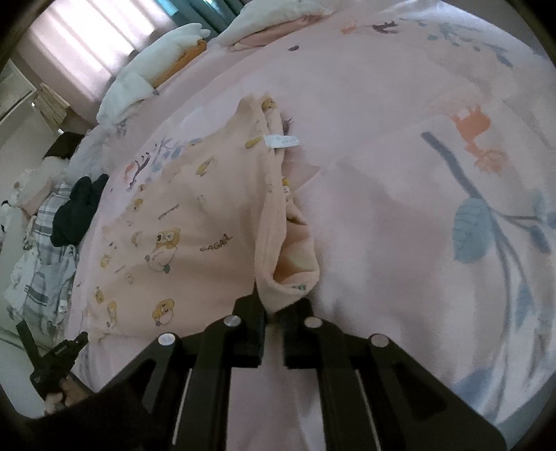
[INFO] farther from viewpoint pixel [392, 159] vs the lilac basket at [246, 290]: no lilac basket visible
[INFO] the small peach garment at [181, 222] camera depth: 179 mm
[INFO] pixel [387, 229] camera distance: 101 mm
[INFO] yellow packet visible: no
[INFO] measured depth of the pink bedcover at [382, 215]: 106 mm
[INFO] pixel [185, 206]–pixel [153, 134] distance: 465 mm
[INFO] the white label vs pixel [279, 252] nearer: pixel [279, 252]
